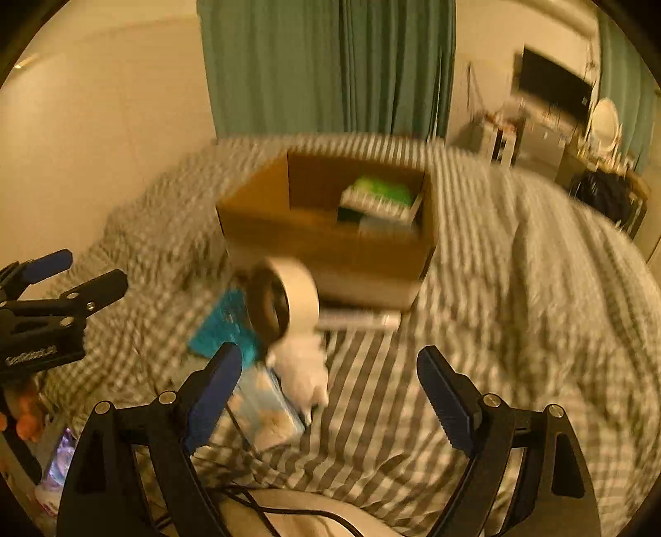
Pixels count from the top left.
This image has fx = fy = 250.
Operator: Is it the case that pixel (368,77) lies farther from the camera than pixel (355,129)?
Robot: No
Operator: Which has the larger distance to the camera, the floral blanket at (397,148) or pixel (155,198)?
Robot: Not found
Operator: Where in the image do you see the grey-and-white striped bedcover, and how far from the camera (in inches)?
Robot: (516,310), 10.2 inches
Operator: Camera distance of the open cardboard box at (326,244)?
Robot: 8.8 inches
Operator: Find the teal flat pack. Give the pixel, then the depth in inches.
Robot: (227,326), 9.7 inches
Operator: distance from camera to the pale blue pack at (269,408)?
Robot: 7.6 inches
